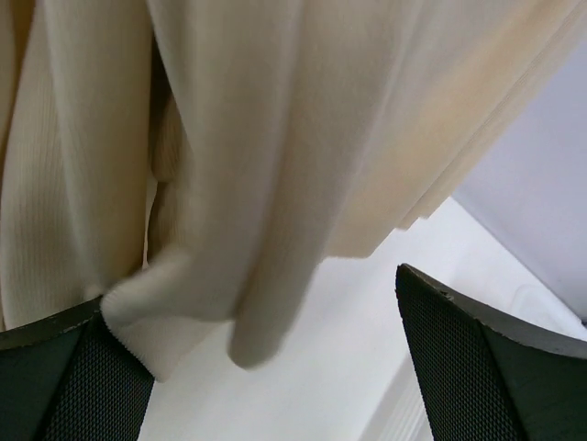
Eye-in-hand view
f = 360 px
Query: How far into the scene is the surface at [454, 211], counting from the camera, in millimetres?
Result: 608 millimetres
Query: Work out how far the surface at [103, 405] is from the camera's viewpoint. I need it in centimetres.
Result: 9.2 centimetres
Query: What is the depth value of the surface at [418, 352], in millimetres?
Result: 126 millimetres
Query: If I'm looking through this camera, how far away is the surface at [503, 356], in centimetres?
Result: 7.6 centimetres
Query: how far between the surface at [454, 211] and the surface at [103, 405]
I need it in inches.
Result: 24.1 inches
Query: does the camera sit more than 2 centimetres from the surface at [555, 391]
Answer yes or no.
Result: Yes
